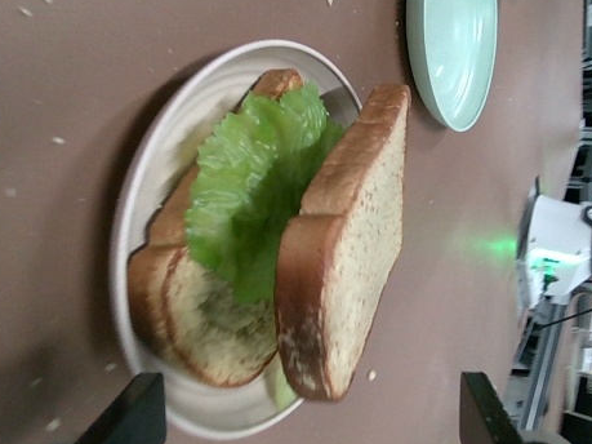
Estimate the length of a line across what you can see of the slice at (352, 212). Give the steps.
True size ≈ 15.3 cm
Opposite edges: (290, 382), (399, 85)
Size in the image = sqrt((399 - 290)^2 + (382 - 85)^2) = 316 px
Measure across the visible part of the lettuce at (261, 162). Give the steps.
True size ≈ 9.6 cm
Opposite edges: (215, 271), (292, 90)
Size in the image = sqrt((292 - 215)^2 + (271 - 90)^2) = 197 px
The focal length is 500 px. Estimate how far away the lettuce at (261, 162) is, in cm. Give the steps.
Depth = focal length * true size / size in the image = 500 * 9.6 / 197 = 24.4 cm
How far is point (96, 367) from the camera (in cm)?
20.5
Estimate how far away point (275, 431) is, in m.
0.32
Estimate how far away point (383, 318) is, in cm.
43.6
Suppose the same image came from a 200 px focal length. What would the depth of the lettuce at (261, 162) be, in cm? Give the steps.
Depth = focal length * true size / size in the image = 200 * 9.6 / 197 = 9.7 cm
